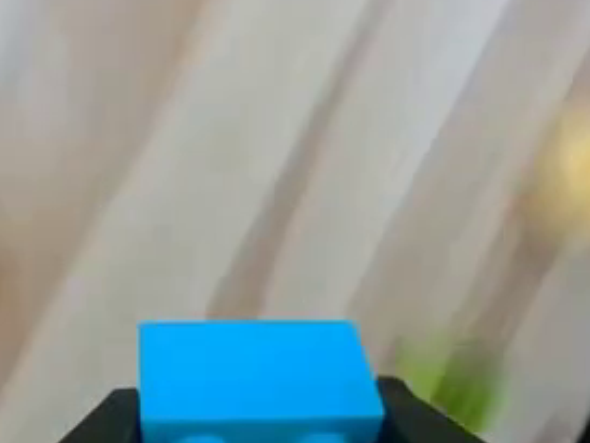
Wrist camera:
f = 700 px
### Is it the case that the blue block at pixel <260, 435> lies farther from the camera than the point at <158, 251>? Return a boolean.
false

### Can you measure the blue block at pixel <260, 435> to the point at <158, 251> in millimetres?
approx. 122 millimeters

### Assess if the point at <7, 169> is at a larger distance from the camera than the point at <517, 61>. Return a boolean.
false

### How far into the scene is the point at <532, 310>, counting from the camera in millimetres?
approx. 285 millimeters

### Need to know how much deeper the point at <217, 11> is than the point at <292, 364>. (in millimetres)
approx. 109 millimeters

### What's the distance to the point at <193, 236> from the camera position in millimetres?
approx. 206 millimeters

